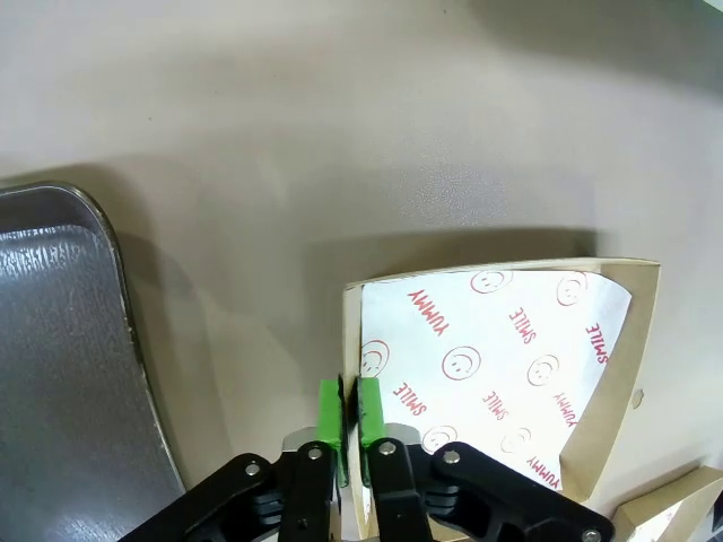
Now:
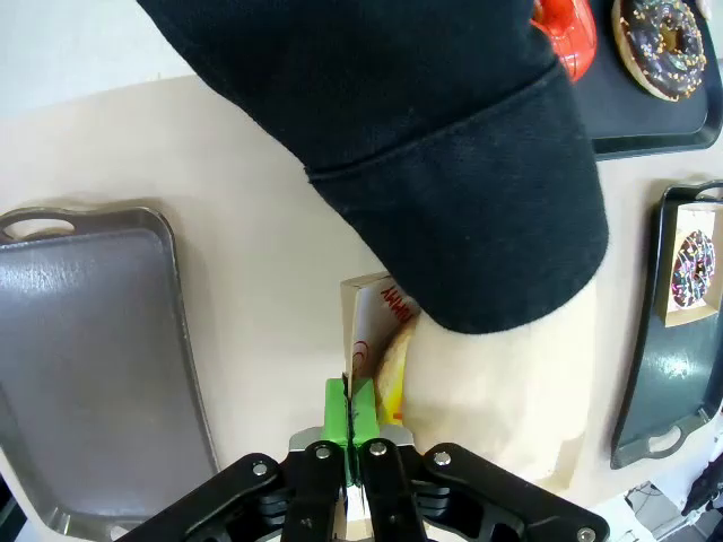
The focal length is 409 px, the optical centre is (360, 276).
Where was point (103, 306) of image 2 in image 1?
[27, 361]
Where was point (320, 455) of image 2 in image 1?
on the gripper
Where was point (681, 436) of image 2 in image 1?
out of view
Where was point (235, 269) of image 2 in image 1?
[258, 310]
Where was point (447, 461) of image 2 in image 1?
on the gripper
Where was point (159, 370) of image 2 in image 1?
[129, 469]
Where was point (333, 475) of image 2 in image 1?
on the gripper
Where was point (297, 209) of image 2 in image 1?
[394, 190]
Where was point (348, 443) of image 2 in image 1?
on the gripper
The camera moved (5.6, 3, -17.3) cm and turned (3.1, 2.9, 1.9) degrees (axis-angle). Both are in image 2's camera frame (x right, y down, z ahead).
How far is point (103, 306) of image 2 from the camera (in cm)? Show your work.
Same point in image 1: (27, 361)
Lens distortion: too large to triangulate
Depth by eye ≈ 31.6 cm
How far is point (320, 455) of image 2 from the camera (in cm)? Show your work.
Same point in image 1: it moves with the camera, so can't triangulate
Depth by eye ≈ 9.8 cm
